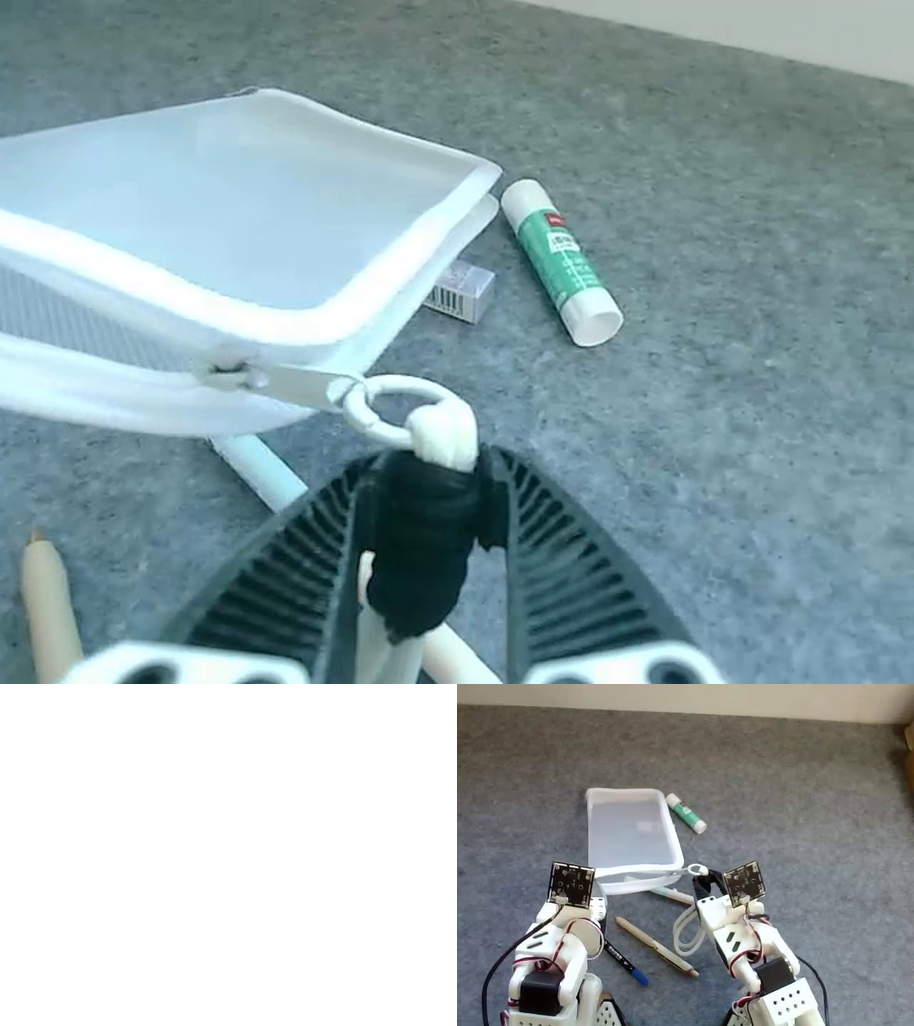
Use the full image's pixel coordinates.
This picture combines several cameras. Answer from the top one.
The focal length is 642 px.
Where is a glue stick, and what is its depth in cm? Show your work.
Location: (560, 272)
Endpoints: (537, 275), (580, 249)
Apparent span = sqrt((580 - 537)**2 + (275 - 249)**2) = 50 px
Real span ~ 1.9 cm
Distance from the camera = focal length * real span / apparent span = 642 * 1.9 / 50 = 24.4 cm
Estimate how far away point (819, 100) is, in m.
0.351
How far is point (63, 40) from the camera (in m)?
0.395
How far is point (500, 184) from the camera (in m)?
0.303
